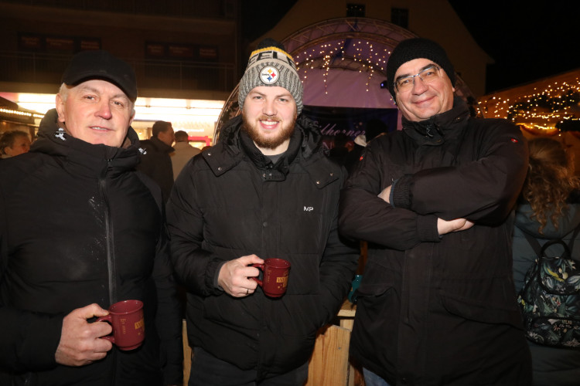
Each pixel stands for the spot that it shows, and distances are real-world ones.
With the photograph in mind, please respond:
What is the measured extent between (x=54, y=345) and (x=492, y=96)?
45.5 ft

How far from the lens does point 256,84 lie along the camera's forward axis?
2396mm

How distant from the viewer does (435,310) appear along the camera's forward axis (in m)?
1.70

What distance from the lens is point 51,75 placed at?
50.4ft

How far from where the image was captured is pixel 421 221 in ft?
5.48

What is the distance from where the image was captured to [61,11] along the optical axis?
48.9ft

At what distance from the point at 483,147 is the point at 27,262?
7.29ft

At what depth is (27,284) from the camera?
1.53 m

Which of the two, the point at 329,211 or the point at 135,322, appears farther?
the point at 329,211

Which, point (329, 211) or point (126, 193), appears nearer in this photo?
point (126, 193)

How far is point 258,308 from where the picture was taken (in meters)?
2.00

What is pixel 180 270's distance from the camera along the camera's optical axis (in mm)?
2033

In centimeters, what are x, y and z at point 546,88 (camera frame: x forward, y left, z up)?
(1010, -741, 303)

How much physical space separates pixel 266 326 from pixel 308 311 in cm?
26

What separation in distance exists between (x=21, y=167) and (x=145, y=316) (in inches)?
36.2

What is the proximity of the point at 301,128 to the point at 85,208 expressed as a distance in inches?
54.0

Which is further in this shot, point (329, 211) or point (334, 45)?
point (334, 45)

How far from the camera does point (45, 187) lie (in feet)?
5.22

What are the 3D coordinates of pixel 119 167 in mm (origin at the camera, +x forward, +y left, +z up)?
(1743, 850, 129)

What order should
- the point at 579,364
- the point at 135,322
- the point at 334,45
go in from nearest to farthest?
1. the point at 135,322
2. the point at 579,364
3. the point at 334,45

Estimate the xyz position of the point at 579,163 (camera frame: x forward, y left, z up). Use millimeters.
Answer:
(8906, -7376, 758)

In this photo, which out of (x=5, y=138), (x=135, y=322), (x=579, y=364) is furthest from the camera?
(x=5, y=138)

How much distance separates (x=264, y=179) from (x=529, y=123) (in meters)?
11.9
